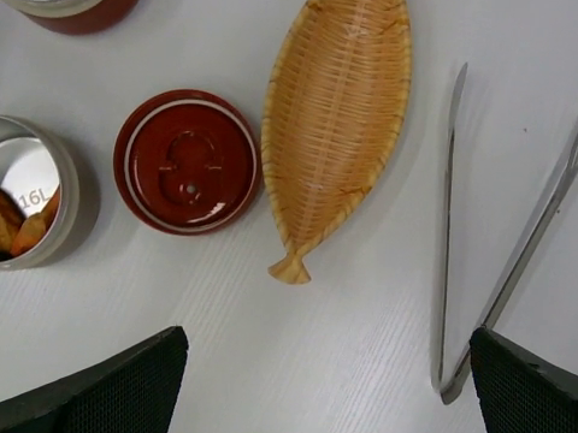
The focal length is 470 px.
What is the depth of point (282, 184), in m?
0.365
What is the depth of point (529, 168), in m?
0.397
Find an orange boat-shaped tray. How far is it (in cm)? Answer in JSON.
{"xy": [338, 93], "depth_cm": 38.5}
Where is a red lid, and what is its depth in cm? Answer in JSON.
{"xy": [188, 175], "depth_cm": 38.6}
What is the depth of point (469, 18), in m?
0.390
